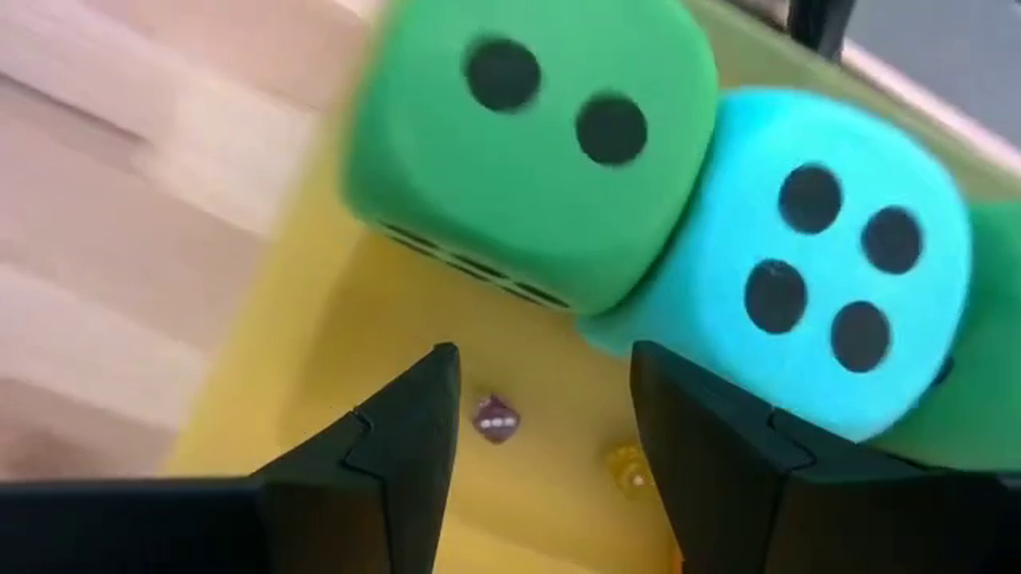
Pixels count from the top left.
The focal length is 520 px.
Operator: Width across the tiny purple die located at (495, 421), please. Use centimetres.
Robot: 1.7
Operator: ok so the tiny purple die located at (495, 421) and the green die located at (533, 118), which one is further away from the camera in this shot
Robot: tiny purple die
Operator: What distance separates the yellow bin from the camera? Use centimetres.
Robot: 18.5
